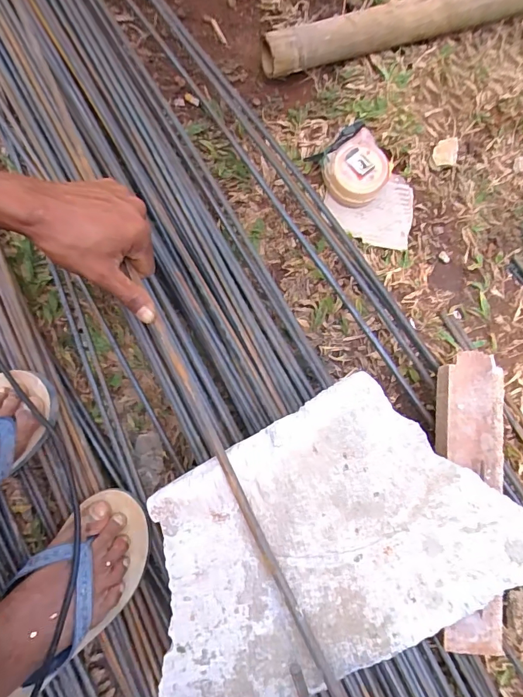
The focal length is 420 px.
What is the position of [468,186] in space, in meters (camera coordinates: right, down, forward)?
(0.286, -0.223, 0.572)

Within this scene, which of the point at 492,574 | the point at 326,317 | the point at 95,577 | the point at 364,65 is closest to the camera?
the point at 492,574

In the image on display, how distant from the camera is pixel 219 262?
19.48 inches

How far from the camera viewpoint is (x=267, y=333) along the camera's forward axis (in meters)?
0.492

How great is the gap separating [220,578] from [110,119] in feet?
1.752

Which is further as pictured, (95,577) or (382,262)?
(382,262)

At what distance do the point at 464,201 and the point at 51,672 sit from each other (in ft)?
2.432

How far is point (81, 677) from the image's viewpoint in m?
0.465

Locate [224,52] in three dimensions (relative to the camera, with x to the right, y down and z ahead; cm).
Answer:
(-5.6, -44.2, 62.1)

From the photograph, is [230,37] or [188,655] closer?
[188,655]

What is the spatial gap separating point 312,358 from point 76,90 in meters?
0.456

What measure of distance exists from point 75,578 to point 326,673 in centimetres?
26.5

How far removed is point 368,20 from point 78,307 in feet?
1.812

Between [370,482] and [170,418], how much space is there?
30.1 cm

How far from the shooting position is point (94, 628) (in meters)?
0.443

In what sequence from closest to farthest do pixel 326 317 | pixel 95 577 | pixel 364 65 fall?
pixel 95 577 < pixel 326 317 < pixel 364 65

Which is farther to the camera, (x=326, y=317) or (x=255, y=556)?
(x=326, y=317)

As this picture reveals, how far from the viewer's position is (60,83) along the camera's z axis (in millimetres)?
537

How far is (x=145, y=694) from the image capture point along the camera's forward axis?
1.479 feet

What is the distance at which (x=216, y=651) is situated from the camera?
1.088 ft

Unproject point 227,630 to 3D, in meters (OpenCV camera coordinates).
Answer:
(-0.027, 0.225, 0.332)

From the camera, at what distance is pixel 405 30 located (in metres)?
0.581

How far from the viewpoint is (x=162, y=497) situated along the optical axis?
13.88 inches
